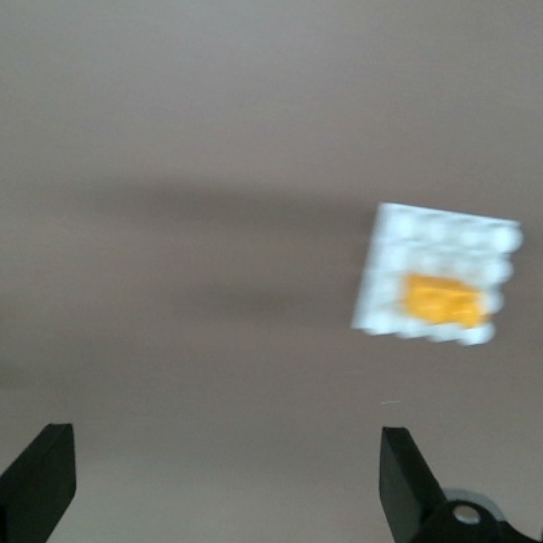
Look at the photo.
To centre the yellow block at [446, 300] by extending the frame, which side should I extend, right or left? Right.
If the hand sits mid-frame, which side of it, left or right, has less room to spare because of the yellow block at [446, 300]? Right.
